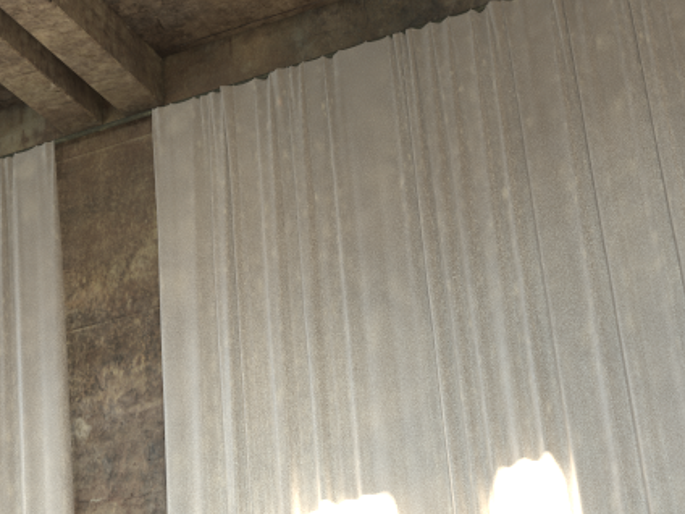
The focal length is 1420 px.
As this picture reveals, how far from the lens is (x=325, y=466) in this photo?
11692 mm

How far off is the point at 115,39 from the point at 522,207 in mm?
4229

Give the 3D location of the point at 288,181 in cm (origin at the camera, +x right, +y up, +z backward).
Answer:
(-48, 67, -1302)

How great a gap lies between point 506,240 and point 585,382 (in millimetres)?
1498

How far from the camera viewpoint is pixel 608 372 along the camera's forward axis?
36.1 feet

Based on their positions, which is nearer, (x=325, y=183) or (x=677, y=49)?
(x=677, y=49)

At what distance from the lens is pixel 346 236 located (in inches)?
493

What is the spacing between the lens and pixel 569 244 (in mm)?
11624

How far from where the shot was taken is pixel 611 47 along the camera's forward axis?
12174 mm

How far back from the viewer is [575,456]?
35.6 ft

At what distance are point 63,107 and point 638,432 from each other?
656 centimetres

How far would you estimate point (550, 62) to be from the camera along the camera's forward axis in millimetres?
12360

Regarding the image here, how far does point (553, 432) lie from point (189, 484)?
128 inches

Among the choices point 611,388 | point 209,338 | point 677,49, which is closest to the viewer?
point 611,388

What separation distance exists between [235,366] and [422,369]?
69.1 inches

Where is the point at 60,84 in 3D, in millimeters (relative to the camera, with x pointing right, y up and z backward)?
(-2621, 1588, -13805)

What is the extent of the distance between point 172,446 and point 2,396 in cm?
193

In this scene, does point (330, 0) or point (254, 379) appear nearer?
point (254, 379)

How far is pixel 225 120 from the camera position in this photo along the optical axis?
13.5 meters

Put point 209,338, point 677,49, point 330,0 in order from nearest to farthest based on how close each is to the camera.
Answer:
point 677,49 → point 209,338 → point 330,0

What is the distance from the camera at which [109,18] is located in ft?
44.5

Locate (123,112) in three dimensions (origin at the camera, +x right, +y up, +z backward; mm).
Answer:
(-2106, 1382, -14217)
